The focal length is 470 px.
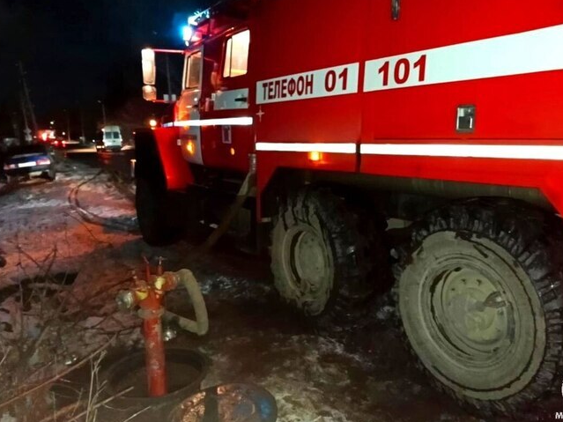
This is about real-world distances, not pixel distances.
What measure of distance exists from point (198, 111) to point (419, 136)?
3707 mm

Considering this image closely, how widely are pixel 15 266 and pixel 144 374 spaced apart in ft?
12.6

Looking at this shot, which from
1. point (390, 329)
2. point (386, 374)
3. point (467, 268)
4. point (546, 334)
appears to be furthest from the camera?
point (390, 329)

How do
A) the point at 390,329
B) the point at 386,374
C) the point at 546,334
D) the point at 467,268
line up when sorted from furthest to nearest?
the point at 390,329
the point at 386,374
the point at 467,268
the point at 546,334

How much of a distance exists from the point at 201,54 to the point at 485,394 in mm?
4906

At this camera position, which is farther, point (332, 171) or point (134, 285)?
point (332, 171)

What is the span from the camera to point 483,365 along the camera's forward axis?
2.81 m

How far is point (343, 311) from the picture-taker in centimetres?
378

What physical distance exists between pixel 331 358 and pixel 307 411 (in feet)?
2.41

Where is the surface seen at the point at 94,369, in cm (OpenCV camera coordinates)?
(-97, 82, 247)

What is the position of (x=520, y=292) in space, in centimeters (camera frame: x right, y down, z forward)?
(129, 44, 249)

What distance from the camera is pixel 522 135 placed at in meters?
2.34

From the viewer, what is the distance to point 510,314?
2654mm

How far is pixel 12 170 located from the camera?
16.9 m

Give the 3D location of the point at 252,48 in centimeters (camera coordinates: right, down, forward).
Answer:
(-29, -162, 460)

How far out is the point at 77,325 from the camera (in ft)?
14.3

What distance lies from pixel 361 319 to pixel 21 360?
2.49m

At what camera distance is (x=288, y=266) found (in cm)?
444

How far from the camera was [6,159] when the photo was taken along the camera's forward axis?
56.0 ft

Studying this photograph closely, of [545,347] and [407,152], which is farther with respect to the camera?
[407,152]

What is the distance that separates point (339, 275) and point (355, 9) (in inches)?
78.2

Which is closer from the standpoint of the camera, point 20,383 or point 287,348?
point 20,383

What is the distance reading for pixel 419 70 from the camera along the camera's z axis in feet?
9.25
